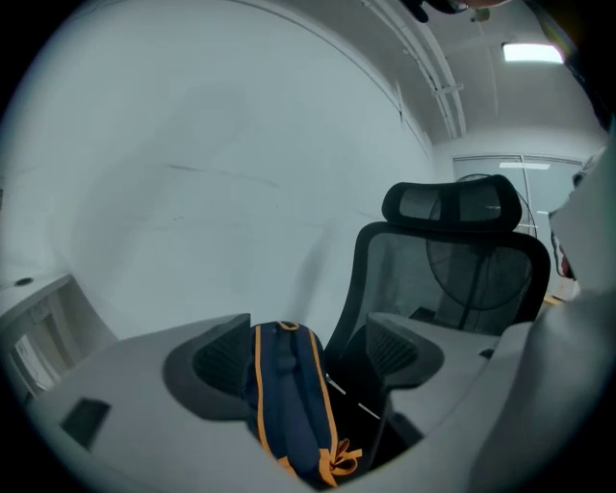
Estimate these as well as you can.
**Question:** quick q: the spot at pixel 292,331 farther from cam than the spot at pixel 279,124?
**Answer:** no

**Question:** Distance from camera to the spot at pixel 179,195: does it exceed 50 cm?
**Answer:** no

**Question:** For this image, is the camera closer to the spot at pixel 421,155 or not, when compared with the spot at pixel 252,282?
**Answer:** no

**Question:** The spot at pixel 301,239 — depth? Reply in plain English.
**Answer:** Around 50.6 cm.

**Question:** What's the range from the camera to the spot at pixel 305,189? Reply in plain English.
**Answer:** 48.8 cm or so.

